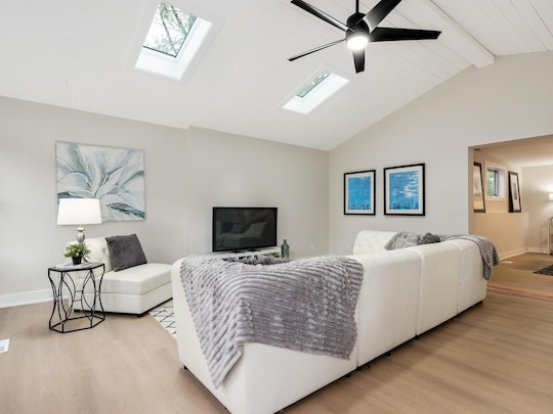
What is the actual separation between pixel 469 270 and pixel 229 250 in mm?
3360

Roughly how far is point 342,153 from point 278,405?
536 centimetres

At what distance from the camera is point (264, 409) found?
1.60 meters

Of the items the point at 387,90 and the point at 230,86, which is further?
the point at 387,90

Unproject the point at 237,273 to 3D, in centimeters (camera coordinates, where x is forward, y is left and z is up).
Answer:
(166, 21, -36)

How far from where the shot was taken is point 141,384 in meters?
2.02

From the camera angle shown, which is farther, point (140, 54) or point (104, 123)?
point (104, 123)

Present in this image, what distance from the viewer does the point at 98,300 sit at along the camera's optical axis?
345cm

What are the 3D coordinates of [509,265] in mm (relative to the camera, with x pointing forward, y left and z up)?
(6112, -4648, -1171)

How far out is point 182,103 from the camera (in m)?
4.25

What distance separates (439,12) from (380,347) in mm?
3345

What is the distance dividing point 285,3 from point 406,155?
330 centimetres

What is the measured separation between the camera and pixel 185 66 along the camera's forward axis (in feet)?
11.9

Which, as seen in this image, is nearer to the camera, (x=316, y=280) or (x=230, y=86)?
(x=316, y=280)

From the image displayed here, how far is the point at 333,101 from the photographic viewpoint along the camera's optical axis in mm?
4840

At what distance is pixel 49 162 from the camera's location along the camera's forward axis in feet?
12.7

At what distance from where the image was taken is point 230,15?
3.00 m

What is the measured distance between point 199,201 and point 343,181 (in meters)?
3.00

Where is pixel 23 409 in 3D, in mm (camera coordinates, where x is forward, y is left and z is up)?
(1767, 1470, -1177)

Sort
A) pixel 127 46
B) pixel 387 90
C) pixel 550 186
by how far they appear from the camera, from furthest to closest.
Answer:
pixel 550 186, pixel 387 90, pixel 127 46

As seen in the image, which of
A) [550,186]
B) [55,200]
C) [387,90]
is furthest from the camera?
[550,186]

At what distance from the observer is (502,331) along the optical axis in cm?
288

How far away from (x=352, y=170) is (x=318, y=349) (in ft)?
15.7
